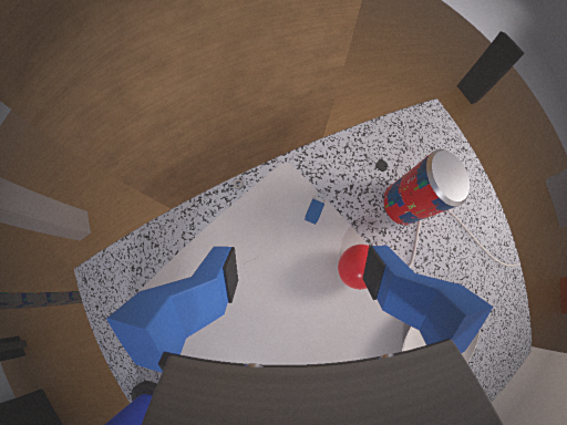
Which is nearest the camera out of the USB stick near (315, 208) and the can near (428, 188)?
can
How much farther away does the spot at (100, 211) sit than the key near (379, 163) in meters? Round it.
0.72
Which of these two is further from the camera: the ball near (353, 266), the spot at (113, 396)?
spot at (113, 396)
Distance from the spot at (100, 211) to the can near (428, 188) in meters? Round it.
1.53
